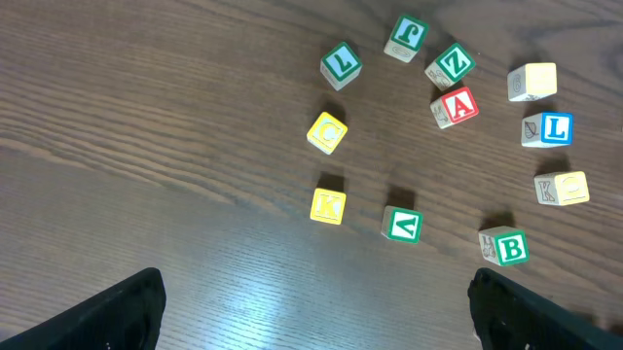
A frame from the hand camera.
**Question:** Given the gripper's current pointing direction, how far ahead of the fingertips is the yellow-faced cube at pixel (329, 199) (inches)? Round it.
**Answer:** ~7 in

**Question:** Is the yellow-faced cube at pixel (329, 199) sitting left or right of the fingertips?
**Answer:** Right

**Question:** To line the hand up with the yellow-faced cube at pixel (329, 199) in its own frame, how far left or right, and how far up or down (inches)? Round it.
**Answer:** Right by 1 in; down by 3 in

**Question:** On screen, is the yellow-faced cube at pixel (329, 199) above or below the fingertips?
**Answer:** Above

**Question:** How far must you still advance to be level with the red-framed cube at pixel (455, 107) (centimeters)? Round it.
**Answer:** ~23 cm

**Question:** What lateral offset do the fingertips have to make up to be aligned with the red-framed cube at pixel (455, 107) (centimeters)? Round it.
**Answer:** Right by 14 cm

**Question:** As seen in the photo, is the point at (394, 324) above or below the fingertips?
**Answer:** Below

